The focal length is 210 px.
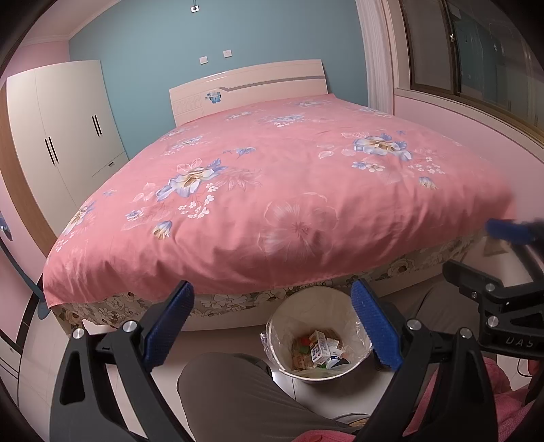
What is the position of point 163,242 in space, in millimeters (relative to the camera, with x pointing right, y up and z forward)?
(-223, -34, 377)

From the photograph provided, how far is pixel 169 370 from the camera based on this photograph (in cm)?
60.9

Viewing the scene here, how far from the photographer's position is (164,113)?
200.0 cm

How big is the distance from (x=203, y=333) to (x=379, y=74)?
8.610 ft

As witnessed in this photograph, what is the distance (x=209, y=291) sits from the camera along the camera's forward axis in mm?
401

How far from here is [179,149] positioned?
1.00m

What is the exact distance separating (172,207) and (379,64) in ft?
7.77

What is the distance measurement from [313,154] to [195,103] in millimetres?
2079

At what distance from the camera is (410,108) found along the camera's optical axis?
1.47 m

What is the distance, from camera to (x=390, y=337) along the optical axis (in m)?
0.07

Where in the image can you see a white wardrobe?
(61, 136)

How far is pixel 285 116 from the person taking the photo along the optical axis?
116.2cm

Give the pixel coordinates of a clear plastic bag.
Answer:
(316, 335)

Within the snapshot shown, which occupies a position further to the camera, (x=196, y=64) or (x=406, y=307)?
(x=196, y=64)

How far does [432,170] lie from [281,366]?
2.015 ft

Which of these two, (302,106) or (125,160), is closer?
(302,106)

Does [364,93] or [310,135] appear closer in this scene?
[310,135]

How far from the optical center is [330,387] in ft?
1.69

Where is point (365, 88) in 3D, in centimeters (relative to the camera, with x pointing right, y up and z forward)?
(112.1, 170.0, 197.2)
